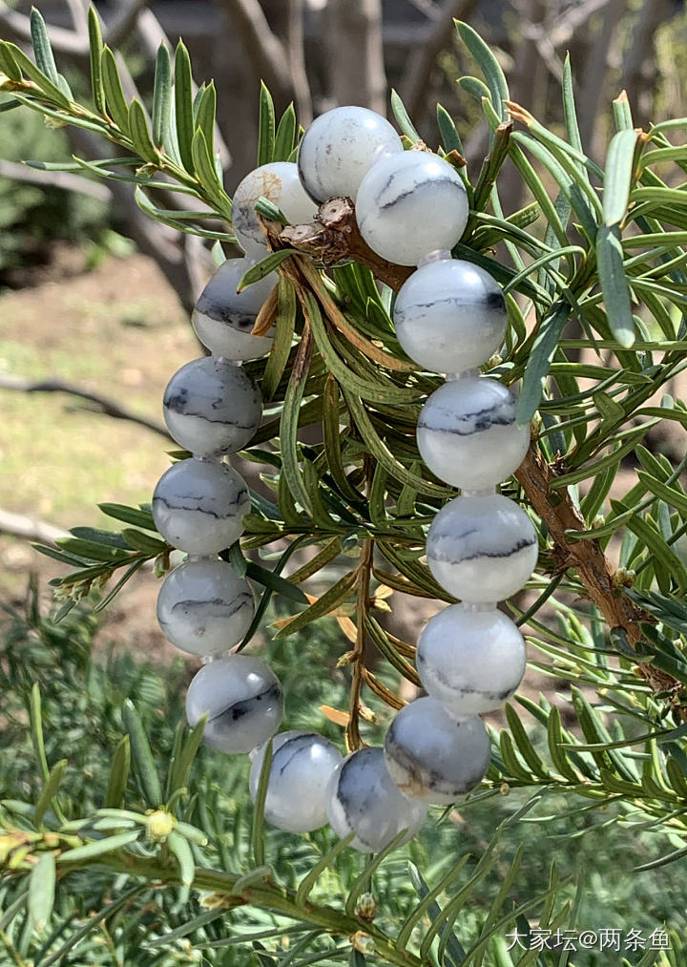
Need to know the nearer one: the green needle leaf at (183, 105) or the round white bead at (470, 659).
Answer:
The round white bead
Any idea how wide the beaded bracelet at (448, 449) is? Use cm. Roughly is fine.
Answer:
4 cm
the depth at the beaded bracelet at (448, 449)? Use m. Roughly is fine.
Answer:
0.17 m
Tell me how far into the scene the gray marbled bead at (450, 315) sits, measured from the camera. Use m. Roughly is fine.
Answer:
0.16 m
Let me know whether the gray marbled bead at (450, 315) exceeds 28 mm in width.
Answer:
No
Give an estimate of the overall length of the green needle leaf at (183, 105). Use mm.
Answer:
17 mm
